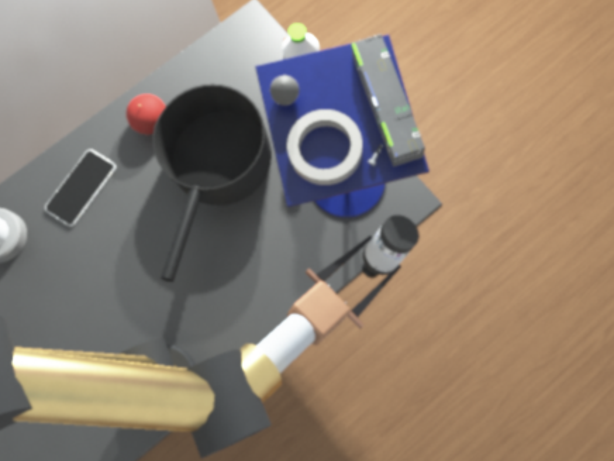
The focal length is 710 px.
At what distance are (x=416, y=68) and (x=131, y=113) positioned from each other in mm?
1186

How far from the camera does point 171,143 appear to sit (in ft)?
4.46

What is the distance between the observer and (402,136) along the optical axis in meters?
0.98

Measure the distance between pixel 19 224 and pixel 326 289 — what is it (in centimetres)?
67.4

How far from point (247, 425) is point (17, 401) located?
252 mm

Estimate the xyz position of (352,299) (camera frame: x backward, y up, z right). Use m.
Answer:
(-2.103, -0.203, 0.137)

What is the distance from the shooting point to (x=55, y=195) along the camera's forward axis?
1374mm

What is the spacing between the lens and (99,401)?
766mm

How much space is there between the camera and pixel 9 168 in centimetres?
193.9

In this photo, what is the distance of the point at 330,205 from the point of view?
4.340ft

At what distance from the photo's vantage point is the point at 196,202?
1234 mm

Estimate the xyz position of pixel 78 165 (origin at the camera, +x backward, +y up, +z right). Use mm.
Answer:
(-1385, 126, -439)

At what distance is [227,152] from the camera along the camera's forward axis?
1369 millimetres

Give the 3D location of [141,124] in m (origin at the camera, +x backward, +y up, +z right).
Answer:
(-1.339, 0.199, -0.310)

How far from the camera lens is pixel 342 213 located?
131.7 cm
